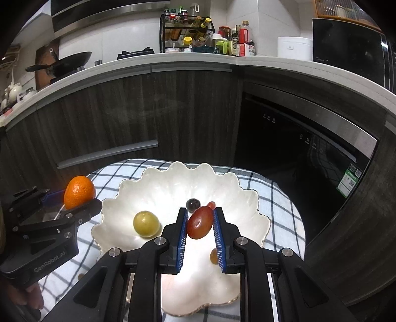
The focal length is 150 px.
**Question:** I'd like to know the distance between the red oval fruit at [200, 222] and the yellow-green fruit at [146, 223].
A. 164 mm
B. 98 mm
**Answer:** A

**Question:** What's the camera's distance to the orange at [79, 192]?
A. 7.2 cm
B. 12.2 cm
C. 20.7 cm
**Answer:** B

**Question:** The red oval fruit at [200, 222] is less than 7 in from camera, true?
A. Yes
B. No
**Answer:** A

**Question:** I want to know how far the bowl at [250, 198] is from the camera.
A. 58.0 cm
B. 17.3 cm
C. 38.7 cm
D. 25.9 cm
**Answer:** D

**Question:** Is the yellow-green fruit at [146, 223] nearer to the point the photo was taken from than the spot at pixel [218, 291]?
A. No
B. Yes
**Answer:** A

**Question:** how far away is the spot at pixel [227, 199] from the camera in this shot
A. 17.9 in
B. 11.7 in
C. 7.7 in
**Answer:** B

